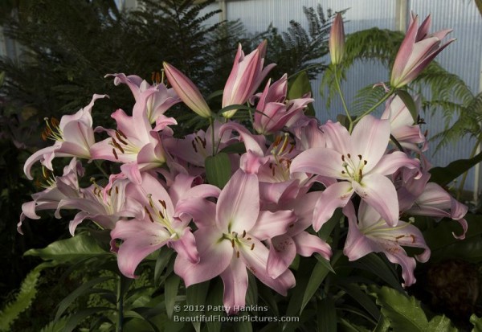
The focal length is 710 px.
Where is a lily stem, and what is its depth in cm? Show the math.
Position in the image: (343, 99)
Endpoints: (333, 65), (350, 132)
Size in the image = sqrt((350 - 333)^2 + (132 - 65)^2) = 69 px
True size ≈ 9.8 cm
Distance from the camera = focal length * true size / size in the image = 710 * 9.8 / 69 = 100.8 cm
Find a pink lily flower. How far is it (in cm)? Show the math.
Position in the image: (235, 242)
Endpoints: (227, 313), (245, 173)
Size in the image = sqrt((245 - 227)^2 + (313 - 173)^2) = 141 px
True size ≈ 17.9 cm
Distance from the camera = focal length * true size / size in the image = 710 * 17.9 / 141 = 90.1 cm
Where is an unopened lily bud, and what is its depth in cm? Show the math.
Position in the image: (186, 91)
Endpoints: (163, 63), (209, 116)
Size in the image = sqrt((209 - 163)^2 + (116 - 63)^2) = 70 px
True size ≈ 9.7 cm
Distance from the camera = focal length * true size / size in the image = 710 * 9.7 / 70 = 98.4 cm
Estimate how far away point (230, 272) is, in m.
0.911
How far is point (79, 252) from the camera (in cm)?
141.2
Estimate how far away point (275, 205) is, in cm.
94.3
